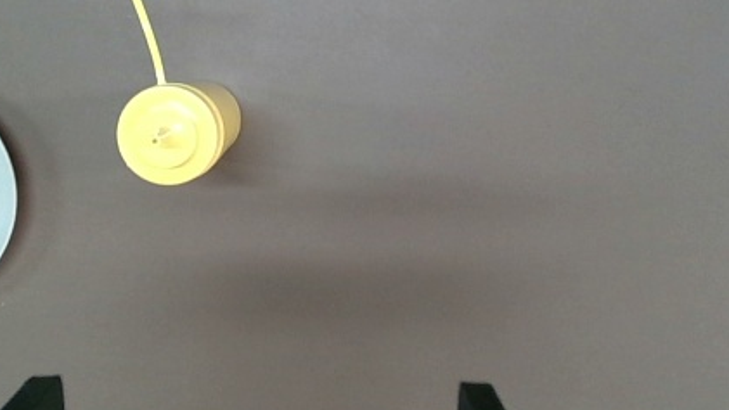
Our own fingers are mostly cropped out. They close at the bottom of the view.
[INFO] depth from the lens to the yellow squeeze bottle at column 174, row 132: 40 centimetres
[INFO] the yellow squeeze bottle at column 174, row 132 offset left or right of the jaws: left: 7 centimetres
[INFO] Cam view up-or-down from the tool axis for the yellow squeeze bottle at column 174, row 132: up
